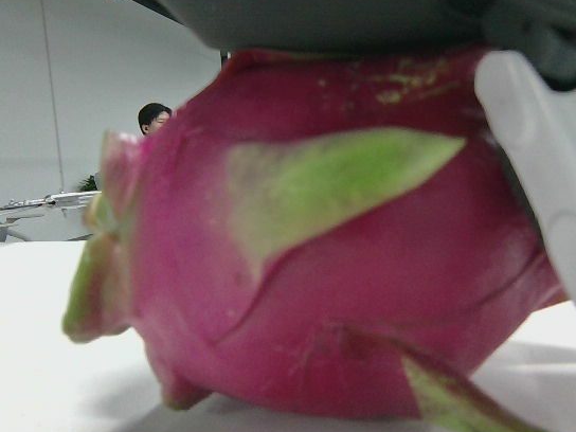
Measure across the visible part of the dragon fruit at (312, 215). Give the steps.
Actual size ≈ 8.4 cm
Edge pixels: (309, 56), (316, 414)
Size in pixels = sqrt((316 - 309)^2 + (414 - 56)^2) = 358 px
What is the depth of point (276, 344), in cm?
10.6
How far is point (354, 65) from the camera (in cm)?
9.6
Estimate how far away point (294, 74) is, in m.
0.10
